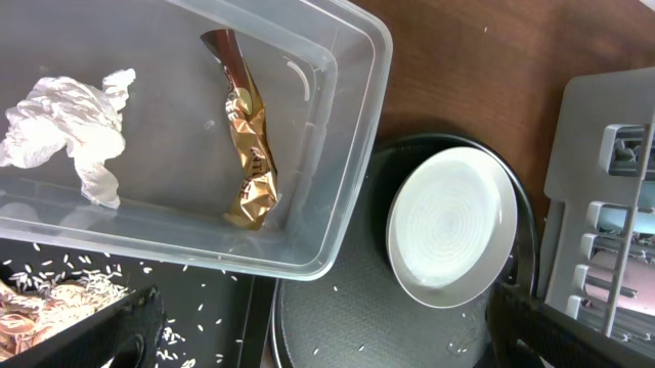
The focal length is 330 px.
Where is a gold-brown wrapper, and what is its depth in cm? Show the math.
Location: (256, 200)
Edge pixels: (228, 29), (255, 229)
Apparent size = √((255 - 228)² + (229 - 29)²) = 202 px
Physical size ≈ 15.8 cm
Distance from the camera = focal length × physical size / apparent size = 330 × 15.8 / 202 = 25.8 cm
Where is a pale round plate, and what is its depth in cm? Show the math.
Location: (451, 225)
Edge pixels: (451, 148), (451, 307)
Apparent size = 307 - 148 = 159 px
Physical size ≈ 18.8 cm
Distance from the camera = focal length × physical size / apparent size = 330 × 18.8 / 159 = 39.0 cm
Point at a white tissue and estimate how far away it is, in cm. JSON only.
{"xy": [67, 116], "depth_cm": 21.0}
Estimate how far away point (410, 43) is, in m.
0.360
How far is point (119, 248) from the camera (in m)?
0.181
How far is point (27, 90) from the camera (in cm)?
23.8
